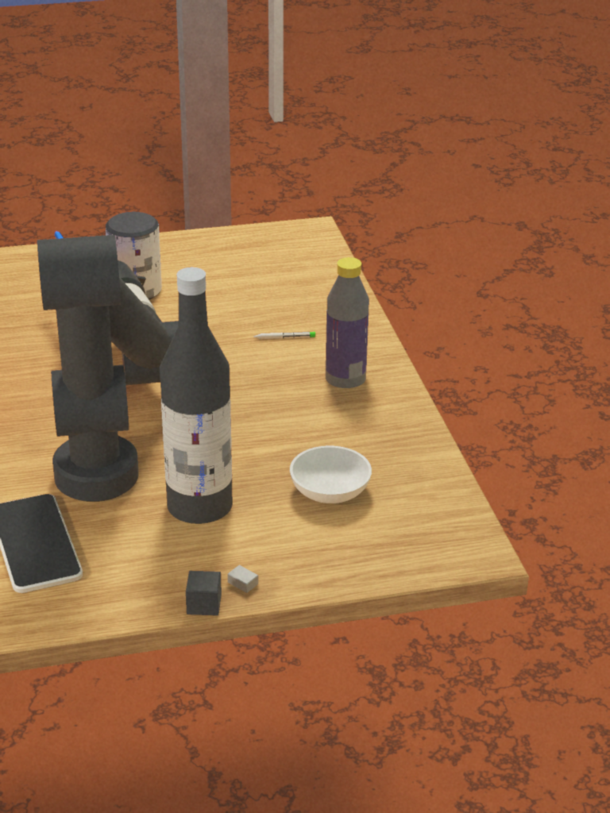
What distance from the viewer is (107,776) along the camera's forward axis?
254.8 centimetres

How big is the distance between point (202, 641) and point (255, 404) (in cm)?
41.4

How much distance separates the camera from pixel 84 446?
1653 millimetres

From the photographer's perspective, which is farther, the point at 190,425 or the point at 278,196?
the point at 278,196

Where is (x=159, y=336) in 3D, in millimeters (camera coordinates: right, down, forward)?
(-174, -84, 1730)

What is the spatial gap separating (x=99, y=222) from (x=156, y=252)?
92.82 inches

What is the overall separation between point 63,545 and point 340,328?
18.29 inches

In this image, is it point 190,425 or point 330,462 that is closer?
point 190,425

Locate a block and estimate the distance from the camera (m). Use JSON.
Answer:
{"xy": [243, 579], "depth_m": 1.545}

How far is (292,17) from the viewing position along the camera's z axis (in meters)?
5.88

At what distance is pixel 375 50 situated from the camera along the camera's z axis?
557.5cm

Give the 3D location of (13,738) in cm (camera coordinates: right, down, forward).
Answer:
(-52.8, 60.1, 261.9)

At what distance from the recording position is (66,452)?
5.567 feet

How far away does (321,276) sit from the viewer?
2.13 metres

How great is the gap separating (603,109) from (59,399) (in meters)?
3.89

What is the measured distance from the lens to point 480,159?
474.0 cm

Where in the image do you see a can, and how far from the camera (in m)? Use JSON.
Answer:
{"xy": [138, 247], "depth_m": 2.010}

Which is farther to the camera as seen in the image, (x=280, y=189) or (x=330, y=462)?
(x=280, y=189)

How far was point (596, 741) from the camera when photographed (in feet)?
8.63
